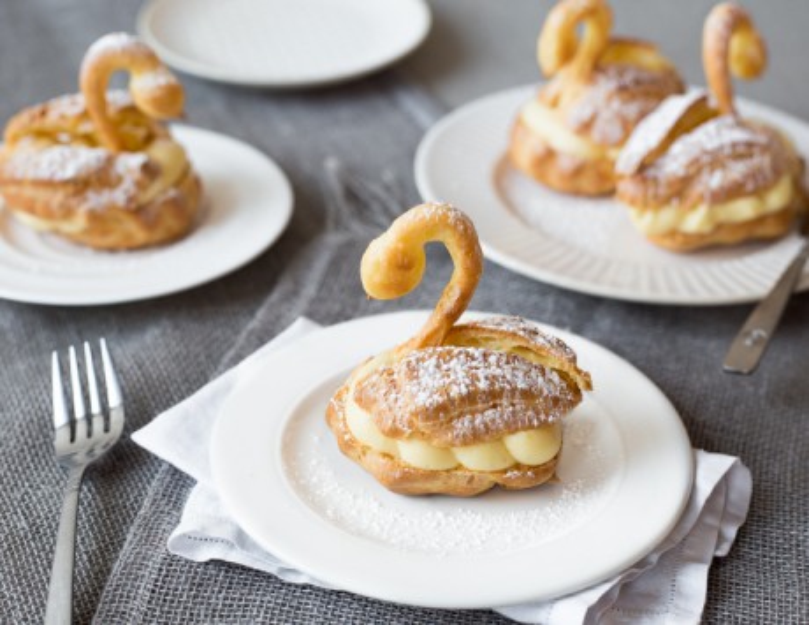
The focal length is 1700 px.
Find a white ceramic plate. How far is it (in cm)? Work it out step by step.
Location: (445, 530)
Opposite edges: (213, 467), (685, 502)
Apparent span = √((685 - 213)² + (502 - 467)²) = 473 px
Physical span ≈ 16.7 cm
Distance = focal length · physical span / apparent span = 1700 · 16.7 / 473 = 60.0 cm
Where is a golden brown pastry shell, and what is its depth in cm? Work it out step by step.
Location: (732, 233)
Opposite edges: (649, 240), (794, 220)
Apparent span = √((794 - 649)² + (240 - 220)²) = 146 px
Physical span ≈ 6.8 cm
Distance = focal length · physical span / apparent span = 1700 · 6.8 / 146 = 79.2 cm
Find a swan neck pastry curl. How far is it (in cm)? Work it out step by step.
Location: (410, 261)
Opposite edges: (419, 347), (430, 205)
Apparent span = √((430 - 419)² + (347 - 205)²) = 142 px
Physical span ≈ 5.0 cm
Distance = focal length · physical span / apparent span = 1700 · 5.0 / 142 = 59.9 cm
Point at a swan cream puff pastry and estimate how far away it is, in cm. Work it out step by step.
Location: (452, 381)
Opposite edges: (407, 212), (484, 490)
Apparent span = √((484 - 407)² + (490 - 212)²) = 288 px
Physical span ≈ 10.2 cm
Distance = focal length · physical span / apparent span = 1700 · 10.2 / 288 = 60.2 cm
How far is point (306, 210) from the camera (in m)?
0.865
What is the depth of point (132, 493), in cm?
63.9
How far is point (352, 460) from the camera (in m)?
0.619
